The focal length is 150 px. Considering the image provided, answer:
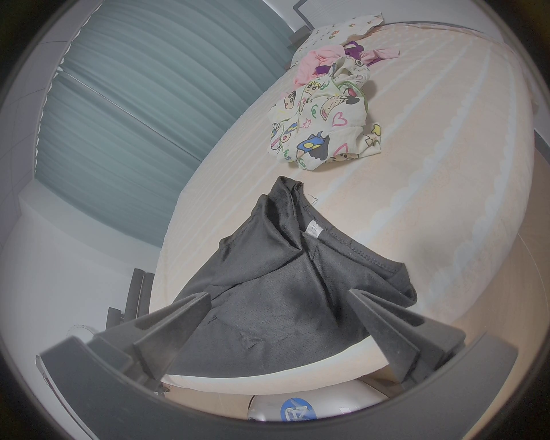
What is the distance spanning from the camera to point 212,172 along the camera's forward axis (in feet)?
2.166

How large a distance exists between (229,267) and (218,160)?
664 mm

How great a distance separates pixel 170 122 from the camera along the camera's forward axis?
3.637 ft

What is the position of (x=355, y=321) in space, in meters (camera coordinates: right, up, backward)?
(0.060, -0.075, -0.089)

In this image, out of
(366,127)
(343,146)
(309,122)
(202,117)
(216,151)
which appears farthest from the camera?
(202,117)

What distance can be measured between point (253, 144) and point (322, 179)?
1.111ft

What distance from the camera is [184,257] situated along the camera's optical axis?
45.0cm

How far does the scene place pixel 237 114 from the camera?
129.0cm

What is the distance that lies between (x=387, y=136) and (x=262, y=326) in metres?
0.271

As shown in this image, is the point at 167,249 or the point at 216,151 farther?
the point at 216,151

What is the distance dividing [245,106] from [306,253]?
1.658 meters

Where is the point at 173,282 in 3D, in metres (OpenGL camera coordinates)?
(-0.367, -0.224, -0.446)

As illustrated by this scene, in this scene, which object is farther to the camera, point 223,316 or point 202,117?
point 202,117

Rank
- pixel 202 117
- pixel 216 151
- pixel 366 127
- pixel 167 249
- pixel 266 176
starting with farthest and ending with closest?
pixel 202 117, pixel 216 151, pixel 167 249, pixel 266 176, pixel 366 127

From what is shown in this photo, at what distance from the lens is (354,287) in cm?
10.3

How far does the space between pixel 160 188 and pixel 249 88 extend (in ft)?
5.057

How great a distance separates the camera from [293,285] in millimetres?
136

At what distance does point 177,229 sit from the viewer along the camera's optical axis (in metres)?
0.703

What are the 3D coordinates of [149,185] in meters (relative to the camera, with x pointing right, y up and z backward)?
(-1.539, 0.429, -1.463)

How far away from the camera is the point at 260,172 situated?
0.323 metres

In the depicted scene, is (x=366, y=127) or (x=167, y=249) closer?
(x=366, y=127)

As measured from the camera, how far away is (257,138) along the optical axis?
44.6 cm

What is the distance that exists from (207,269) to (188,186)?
1.121m
